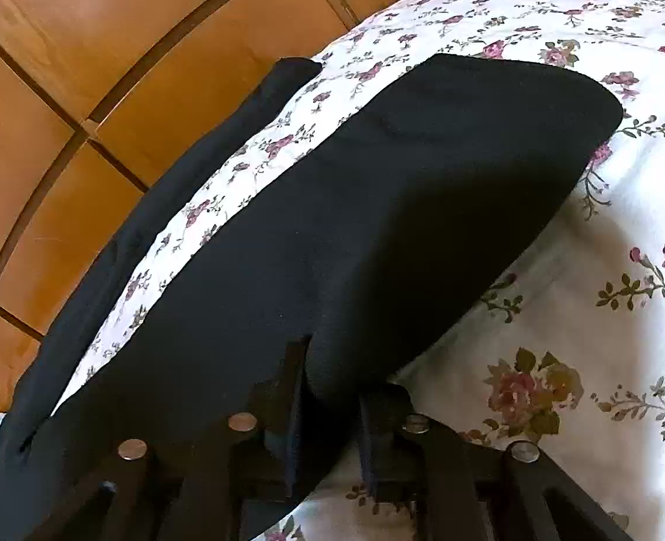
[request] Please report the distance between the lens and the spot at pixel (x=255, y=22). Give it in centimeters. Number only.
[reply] 38.2
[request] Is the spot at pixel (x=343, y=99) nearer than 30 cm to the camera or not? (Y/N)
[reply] Y
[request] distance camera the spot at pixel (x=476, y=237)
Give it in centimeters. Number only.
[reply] 10.3
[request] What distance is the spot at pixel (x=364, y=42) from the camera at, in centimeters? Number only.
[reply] 31.6
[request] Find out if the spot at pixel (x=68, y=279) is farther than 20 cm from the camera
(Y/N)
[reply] Y
